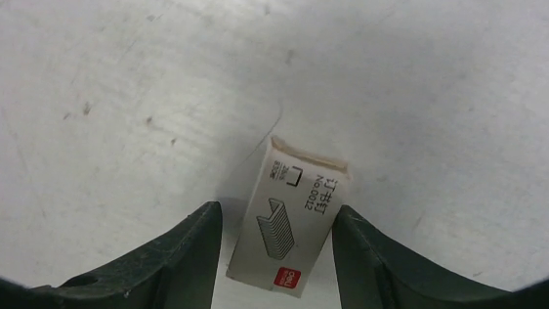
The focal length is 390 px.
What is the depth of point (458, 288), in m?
0.07
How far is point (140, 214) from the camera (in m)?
0.15
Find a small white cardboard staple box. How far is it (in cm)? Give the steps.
Pixel: (290, 240)
Edges: (248, 206), (327, 232)
Size in the image = sqrt((327 - 248)^2 + (232 - 206)^2) = 83 px
True size ≈ 3.1 cm
Depth = focal length * true size / size in the image = 390 * 3.1 / 83 = 14.6 cm
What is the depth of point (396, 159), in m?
0.14
